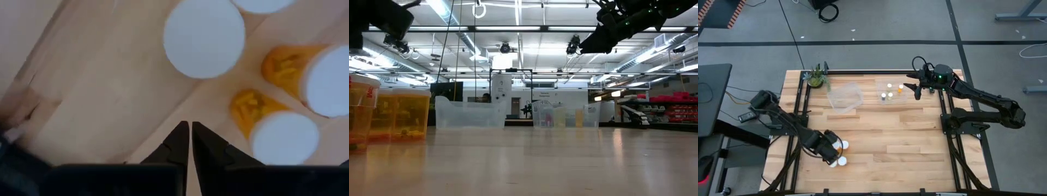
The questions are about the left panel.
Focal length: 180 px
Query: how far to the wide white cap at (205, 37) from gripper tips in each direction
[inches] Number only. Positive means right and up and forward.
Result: (+0.2, +2.2, -0.2)
